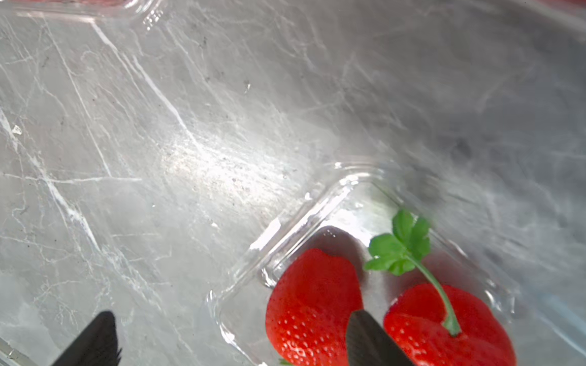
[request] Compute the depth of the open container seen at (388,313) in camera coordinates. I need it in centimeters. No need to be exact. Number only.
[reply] 15
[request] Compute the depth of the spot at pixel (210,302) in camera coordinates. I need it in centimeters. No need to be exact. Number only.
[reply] 20
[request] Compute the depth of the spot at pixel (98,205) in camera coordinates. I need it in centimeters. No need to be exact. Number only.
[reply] 19
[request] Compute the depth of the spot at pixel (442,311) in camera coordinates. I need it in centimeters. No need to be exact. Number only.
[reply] 14
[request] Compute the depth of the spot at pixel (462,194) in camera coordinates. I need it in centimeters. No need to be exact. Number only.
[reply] 14
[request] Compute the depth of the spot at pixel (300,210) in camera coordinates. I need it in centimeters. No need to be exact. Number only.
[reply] 16
